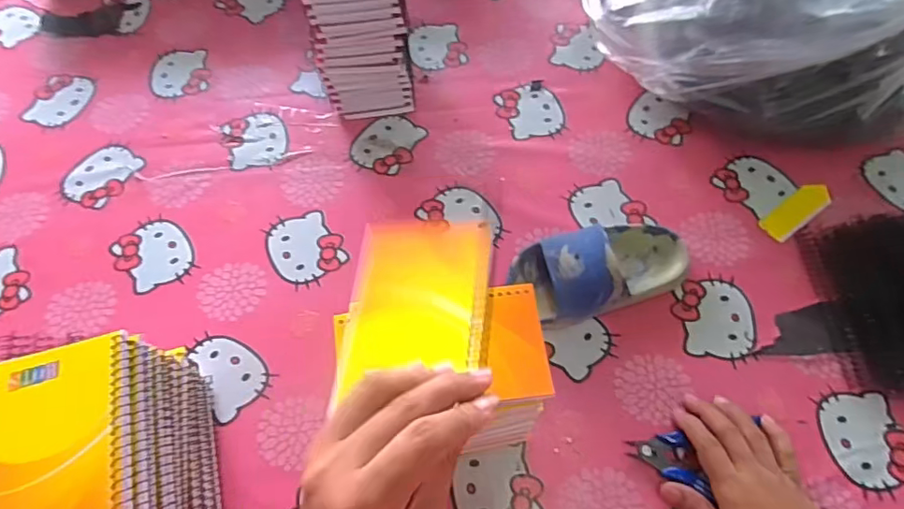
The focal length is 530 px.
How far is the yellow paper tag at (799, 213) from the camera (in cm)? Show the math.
Edges: (768, 235), (826, 186)
Actual size across the line of sight ≈ 7.9 cm
Size in pixels = sqrt((826 - 768)^2 + (235 - 186)^2) = 76 px
Distance from the camera = focal length * actual size / size in pixels = 530 * 7.9 / 76 = 55.1 cm
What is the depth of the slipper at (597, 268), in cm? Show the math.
Edges: (507, 283), (671, 231)
Actual size across the line of sight ≈ 16.0 cm
Size in pixels = sqrt((671 - 507)^2 + (283 - 231)^2) = 172 px
Distance from the camera = focal length * actual size / size in pixels = 530 * 16.0 / 172 = 49.3 cm
